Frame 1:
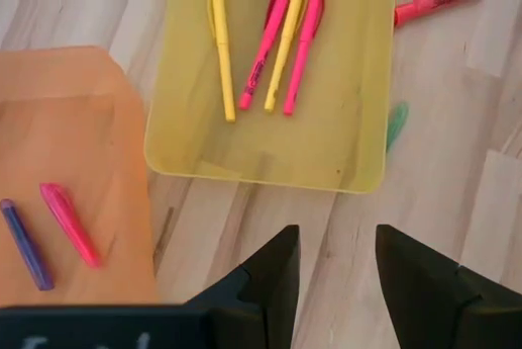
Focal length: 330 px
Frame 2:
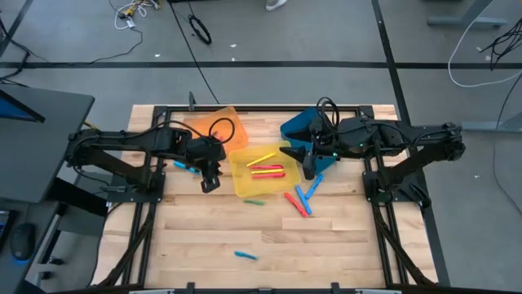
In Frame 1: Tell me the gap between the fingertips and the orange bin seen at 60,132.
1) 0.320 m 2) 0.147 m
1
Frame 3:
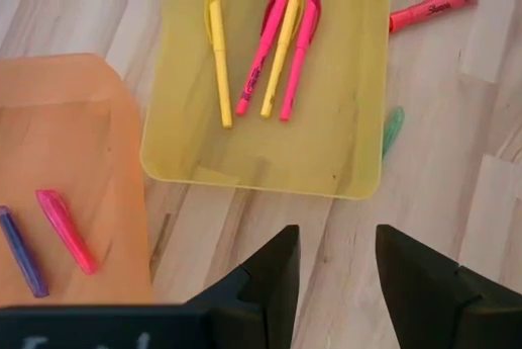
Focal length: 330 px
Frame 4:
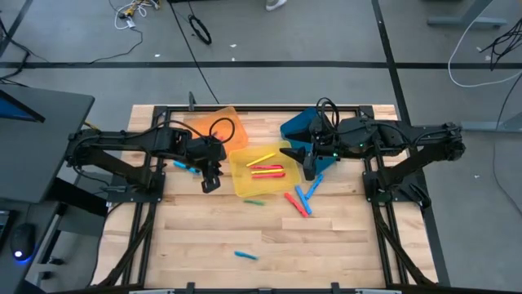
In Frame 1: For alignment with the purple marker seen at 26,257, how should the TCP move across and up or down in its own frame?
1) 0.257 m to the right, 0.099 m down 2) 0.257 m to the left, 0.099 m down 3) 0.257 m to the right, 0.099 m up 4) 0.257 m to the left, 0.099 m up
2
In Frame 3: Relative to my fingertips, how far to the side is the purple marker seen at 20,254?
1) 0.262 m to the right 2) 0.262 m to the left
2
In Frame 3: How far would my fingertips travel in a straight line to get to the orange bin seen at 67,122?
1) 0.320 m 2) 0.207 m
1
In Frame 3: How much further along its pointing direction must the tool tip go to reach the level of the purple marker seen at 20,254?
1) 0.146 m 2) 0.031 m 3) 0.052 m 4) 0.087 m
1
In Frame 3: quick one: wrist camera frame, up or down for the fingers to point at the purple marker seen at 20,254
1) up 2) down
2
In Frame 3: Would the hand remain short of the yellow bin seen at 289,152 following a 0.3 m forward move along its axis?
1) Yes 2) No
2
